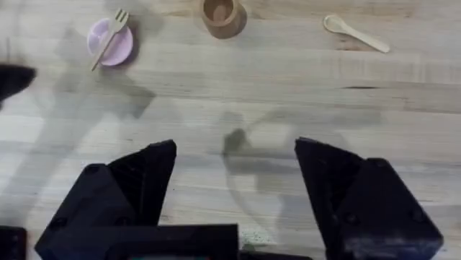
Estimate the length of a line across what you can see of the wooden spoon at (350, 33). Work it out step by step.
True span ≈ 10.7 cm
Edges: (323, 18), (383, 52)
Apparent span = √((383 - 323)² + (52 - 18)²) = 69 px
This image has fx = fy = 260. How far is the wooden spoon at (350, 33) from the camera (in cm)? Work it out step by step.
Depth = focal length · true span / apparent span = 260 · 10.7 / 69 = 40.3 cm
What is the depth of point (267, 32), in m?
0.429
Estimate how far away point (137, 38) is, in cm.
44.6
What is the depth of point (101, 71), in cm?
45.1
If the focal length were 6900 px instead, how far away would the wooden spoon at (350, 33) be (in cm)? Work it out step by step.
Depth = focal length · true span / apparent span = 6900 · 10.7 / 69 = 1070.0 cm
